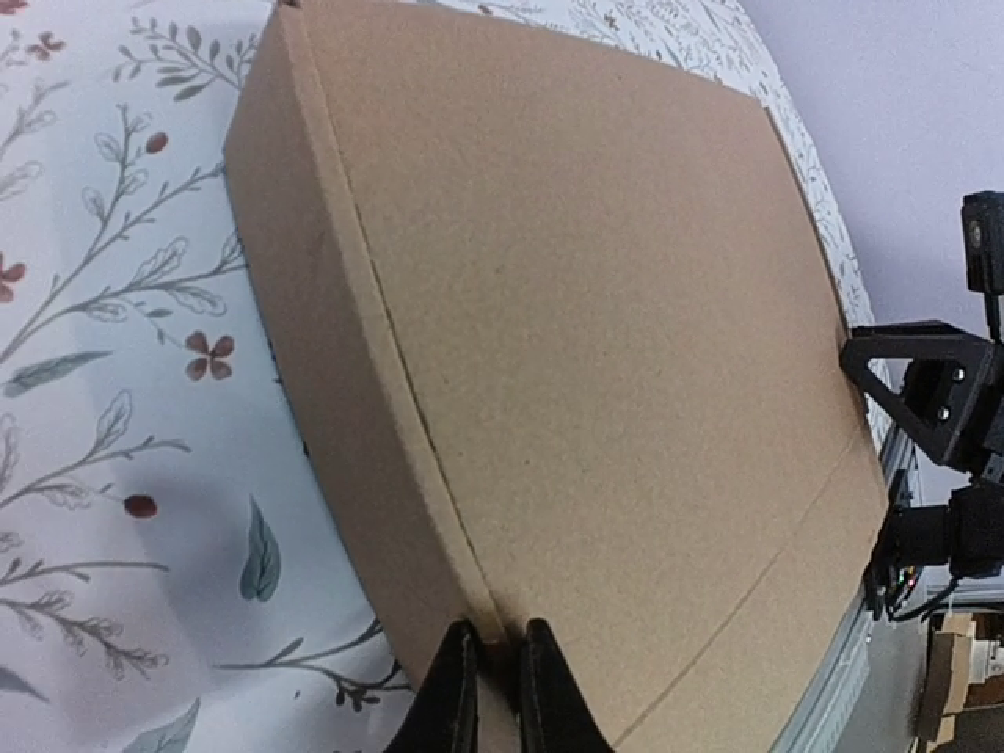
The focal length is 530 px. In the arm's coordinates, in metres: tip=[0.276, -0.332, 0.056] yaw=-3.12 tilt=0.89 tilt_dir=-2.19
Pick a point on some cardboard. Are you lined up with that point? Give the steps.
Cardboard: at (545, 291)
Where the gripper would land if lowered vertically: (498, 645)
Error right in the picture ~ 0.009 m
Error up in the picture ~ 0.071 m
Picture right, in the arm's axes = (cos(yaw), sin(yaw)) = (cos(-3.12), sin(-3.12)) = (-1.000, -0.022)
Picture up, in the arm's axes = (-sin(yaw), cos(yaw)) = (0.022, -1.000)
Move = error right * picture right + error up * picture up = 0.009 * (-1.000, -0.022) + 0.071 * (0.022, -1.000) = (-0.007, -0.071) m
New position = tip + move = (0.276, -0.332) + (-0.007, -0.071) = (0.269, -0.403) m
Length of the move = sqrt((-0.007)**2 + (-0.071)**2) = 0.071 m
Lined up (within 0.02 m)? 0.071 >= 0.02, so no
